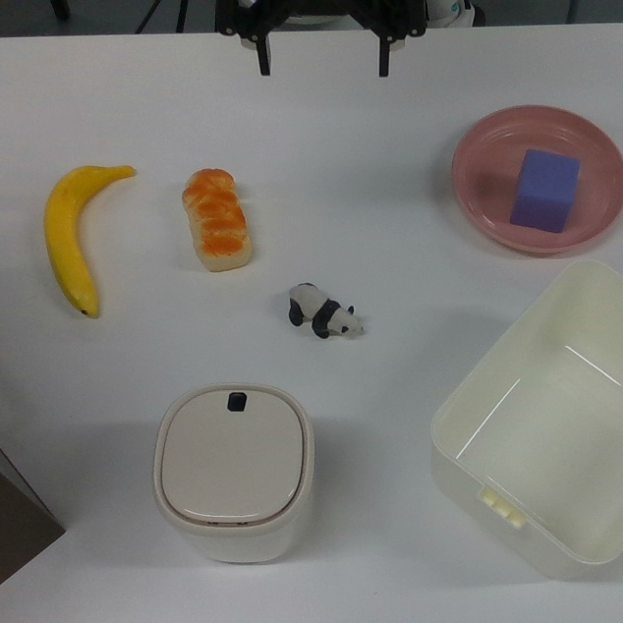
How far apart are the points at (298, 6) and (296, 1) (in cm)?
0.4
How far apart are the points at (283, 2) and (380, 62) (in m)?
0.096
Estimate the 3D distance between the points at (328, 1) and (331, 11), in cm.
0.9
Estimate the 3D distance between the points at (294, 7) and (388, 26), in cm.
7.1
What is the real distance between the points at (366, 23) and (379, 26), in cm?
1.4
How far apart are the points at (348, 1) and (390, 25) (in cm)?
4.6
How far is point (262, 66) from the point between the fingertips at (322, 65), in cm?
4.8
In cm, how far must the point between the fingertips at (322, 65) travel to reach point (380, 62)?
4.9
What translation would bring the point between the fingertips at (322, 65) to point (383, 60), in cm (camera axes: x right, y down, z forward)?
4.8, 0.3, -2.0
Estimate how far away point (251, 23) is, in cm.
63.5
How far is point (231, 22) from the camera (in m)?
0.630
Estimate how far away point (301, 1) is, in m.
0.603
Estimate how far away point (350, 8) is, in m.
0.611
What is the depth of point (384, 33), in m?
0.641
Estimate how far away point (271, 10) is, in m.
0.614
